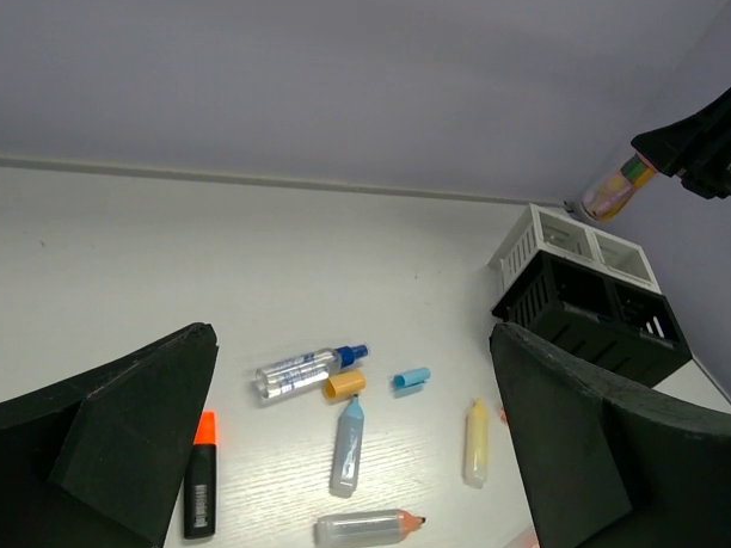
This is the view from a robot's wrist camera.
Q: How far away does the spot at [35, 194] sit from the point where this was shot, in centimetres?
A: About 55.7 cm.
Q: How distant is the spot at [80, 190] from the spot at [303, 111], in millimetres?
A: About 321 mm.
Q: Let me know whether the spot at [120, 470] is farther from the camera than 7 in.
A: No.
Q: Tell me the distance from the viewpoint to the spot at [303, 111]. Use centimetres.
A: About 70.3 cm.
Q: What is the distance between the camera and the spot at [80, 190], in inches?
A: About 23.0 in.
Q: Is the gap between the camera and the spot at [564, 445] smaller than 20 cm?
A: Yes.
